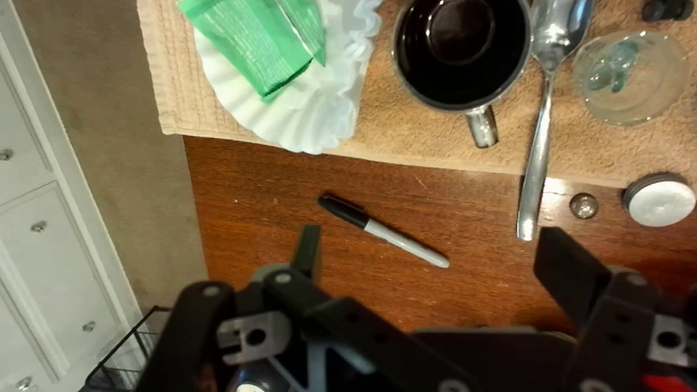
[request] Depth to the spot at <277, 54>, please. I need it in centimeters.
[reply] Approximately 29.0cm.
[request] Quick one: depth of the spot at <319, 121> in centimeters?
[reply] 31.0cm, roughly.
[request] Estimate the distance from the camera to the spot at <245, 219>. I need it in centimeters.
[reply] 41.4cm from the camera.
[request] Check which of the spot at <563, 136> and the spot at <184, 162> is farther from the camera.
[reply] The spot at <184, 162> is further.
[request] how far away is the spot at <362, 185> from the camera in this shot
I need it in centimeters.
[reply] Its depth is about 36.4cm.
